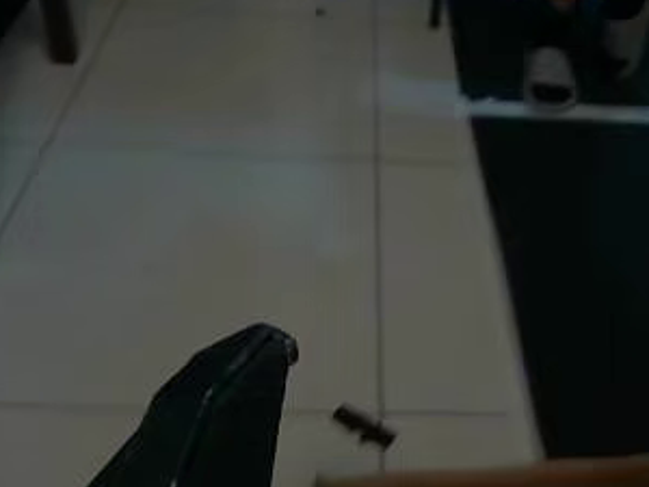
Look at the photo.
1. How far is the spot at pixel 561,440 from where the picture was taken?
Looks like 100.5 cm.
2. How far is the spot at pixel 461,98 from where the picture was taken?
Looks like 155.0 cm.
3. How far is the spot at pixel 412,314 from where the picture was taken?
Looks like 115.3 cm.
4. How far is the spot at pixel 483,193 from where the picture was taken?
Looks like 135.0 cm.
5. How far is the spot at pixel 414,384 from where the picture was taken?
Looks like 106.5 cm.
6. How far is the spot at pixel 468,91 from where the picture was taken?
Looks like 157.0 cm.
